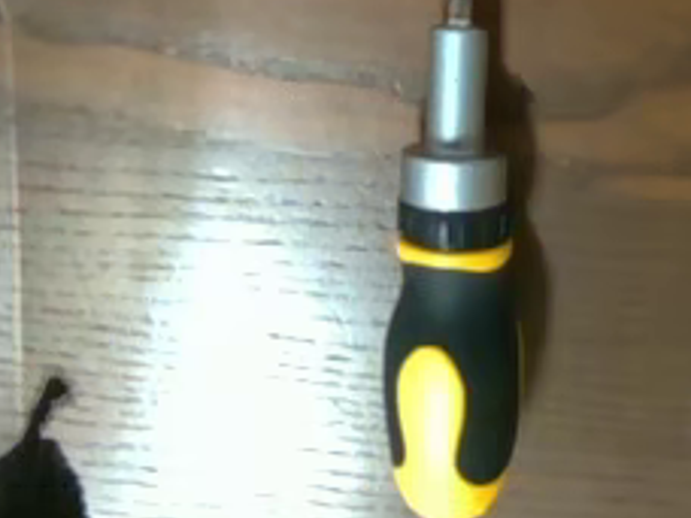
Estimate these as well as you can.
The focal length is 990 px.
| camera depth of the spot at (304, 492) | 257 mm. |
| the spot at (319, 401) → the spot at (207, 237) length | 49 mm. |
| the spot at (489, 295) depth from viewpoint | 203 mm. |
